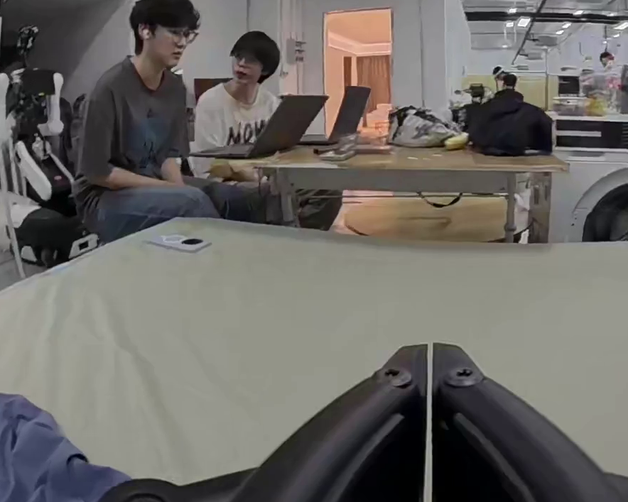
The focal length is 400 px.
### Find the depth of point (161,80).
54 in

### What's the as-the-crow-flies distance from point (367,230) to point (161,80)?
37 in

### depth of point (154,8)
44 in

### Give me the difference in range between point (610,450) and point (374,426), the first being farther.
8 in

### Let me check the distance from point (185,301) to point (610,450).
24 in

